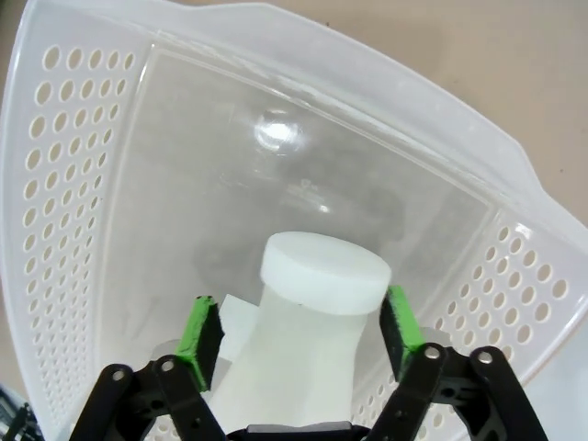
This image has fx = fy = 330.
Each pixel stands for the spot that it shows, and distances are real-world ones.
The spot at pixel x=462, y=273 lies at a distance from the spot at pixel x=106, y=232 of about 19.8 cm.
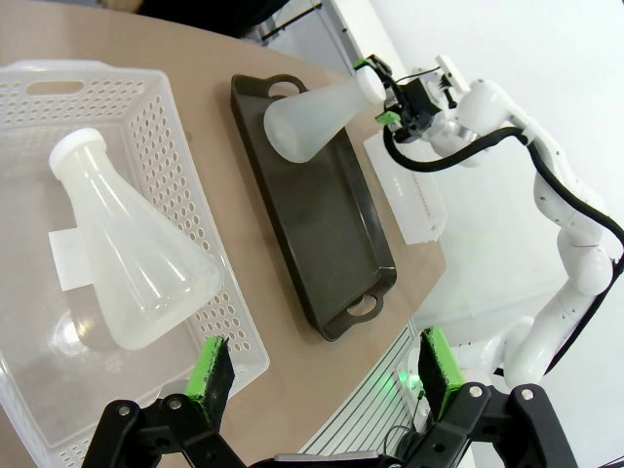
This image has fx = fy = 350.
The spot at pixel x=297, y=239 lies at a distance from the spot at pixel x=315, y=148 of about 13.7 cm.
